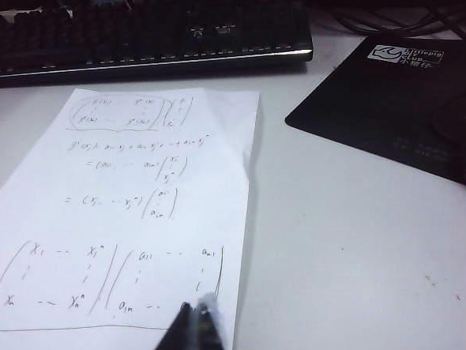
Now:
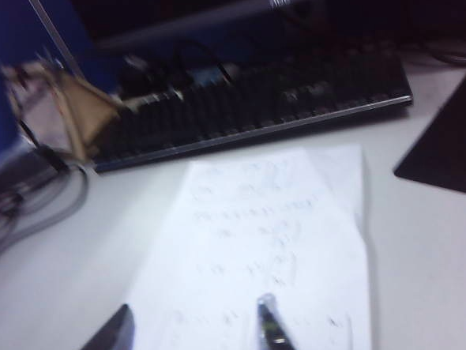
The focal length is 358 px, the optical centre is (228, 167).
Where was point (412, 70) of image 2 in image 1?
[316, 31]
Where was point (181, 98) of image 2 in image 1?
[71, 15]
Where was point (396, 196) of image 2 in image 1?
[284, 141]
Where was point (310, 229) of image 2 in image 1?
[198, 166]
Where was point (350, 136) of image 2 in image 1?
[250, 83]
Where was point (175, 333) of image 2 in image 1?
[26, 265]
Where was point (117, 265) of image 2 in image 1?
out of view
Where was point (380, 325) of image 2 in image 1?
[251, 257]
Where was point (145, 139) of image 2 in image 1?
[20, 54]
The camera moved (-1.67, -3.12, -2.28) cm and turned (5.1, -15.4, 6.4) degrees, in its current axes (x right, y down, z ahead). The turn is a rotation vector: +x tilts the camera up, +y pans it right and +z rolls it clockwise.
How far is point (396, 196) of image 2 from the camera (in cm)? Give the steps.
In image 1: (284, 141)
Lens distortion: small
Corrected for the turn = (284, 141) rotated by (-5.1, 15.4, -6.4) degrees = (387, 160)
Parallax in y = 160 - 196 = -36 px
Pixels from centre = 160 - 167 = -7 px
Depth = (focal length * move down - pixels from centre * move ahead) / parallax = (358 * (-3.12) - (-7) * (-2.28)) / (-36) = (-1116.96 - 15.96) / (-36) = -1132.92 / (-36) = 31.5 cm
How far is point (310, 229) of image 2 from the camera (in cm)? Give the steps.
In image 1: (198, 166)
Lens distortion: small
Corrected for the turn = (198, 166) rotated by (-5.1, 15.4, -6.4) degrees = (297, 196)
Parallax in y = 196 - 229 = -33 px
Pixels from centre = 196 - 167 = 29 px
Depth = (focal length * move down - pixels from centre * move ahead) / parallax = (358 * (-3.12) - 29 * (-2.28)) / (-33) = (-1116.96 - (-66.12)) / (-33) = -1050.84 / (-33) = 31.8 cm
